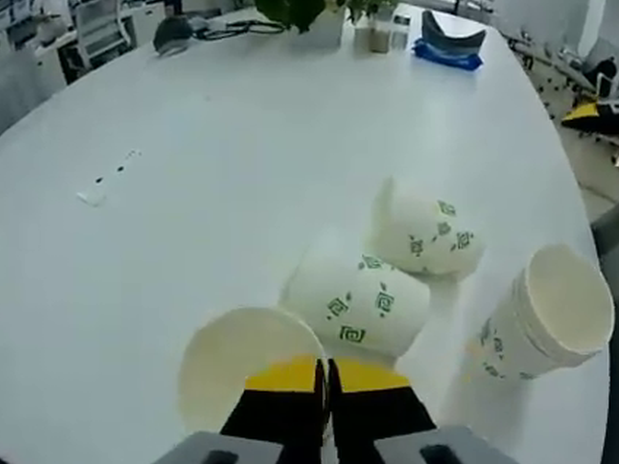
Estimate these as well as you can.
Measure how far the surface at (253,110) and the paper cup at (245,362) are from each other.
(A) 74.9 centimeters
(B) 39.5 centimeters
B
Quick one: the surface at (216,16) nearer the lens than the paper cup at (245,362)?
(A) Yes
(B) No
B
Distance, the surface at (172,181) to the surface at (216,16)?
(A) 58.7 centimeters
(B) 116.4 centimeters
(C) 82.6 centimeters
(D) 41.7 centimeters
B
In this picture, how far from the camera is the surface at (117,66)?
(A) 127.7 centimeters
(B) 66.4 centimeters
B
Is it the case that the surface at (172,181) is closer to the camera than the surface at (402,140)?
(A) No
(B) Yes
B
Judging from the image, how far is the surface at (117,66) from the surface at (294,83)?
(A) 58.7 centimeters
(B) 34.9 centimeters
A
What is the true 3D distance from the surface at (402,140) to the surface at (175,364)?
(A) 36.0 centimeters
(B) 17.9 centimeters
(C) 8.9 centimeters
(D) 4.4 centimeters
A
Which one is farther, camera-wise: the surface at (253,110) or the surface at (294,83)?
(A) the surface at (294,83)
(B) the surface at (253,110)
A
